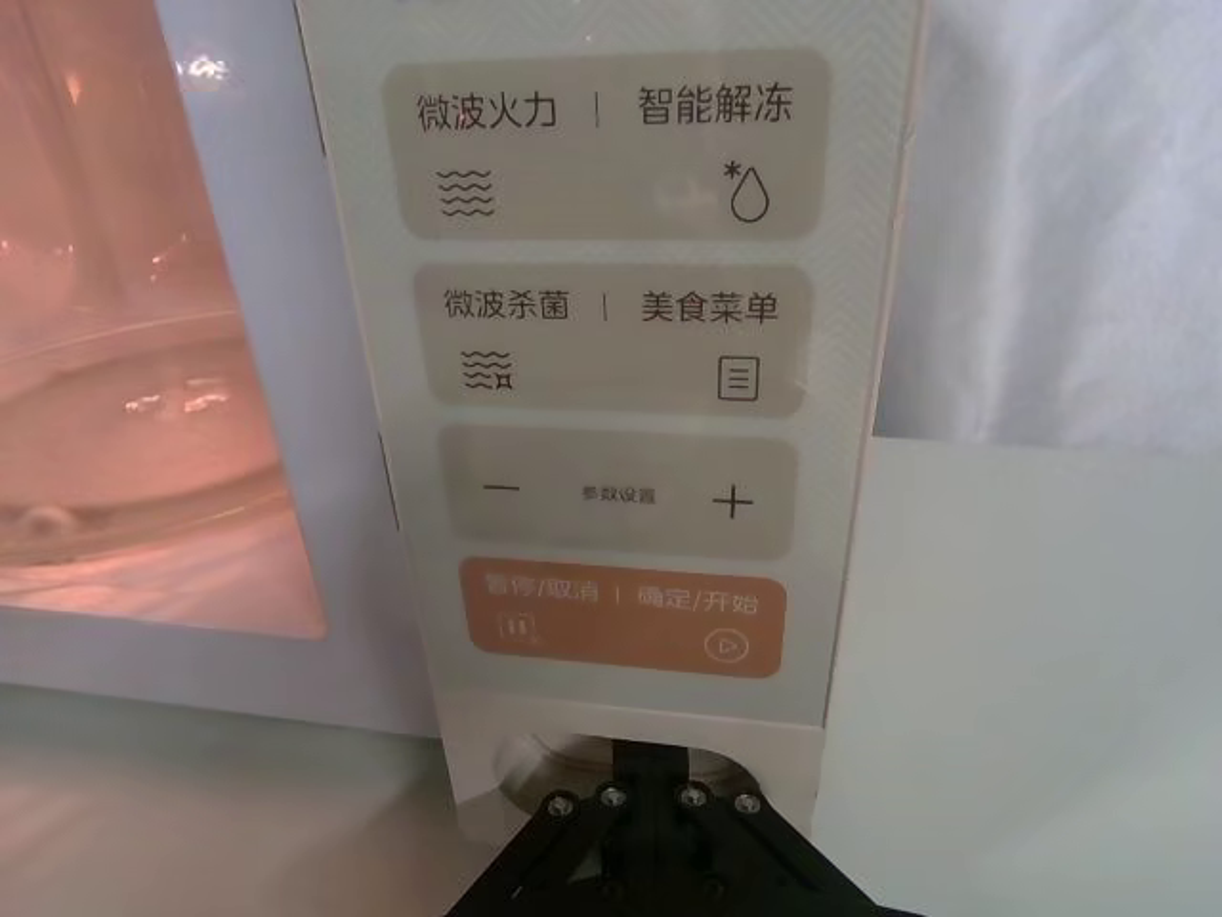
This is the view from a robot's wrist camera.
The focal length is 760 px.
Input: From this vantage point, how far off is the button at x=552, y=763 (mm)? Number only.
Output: 163
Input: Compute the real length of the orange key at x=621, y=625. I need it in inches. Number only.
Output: 2.3
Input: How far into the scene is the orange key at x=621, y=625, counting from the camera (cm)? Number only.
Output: 13.8
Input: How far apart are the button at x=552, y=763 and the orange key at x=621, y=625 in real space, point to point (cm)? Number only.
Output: 4.6
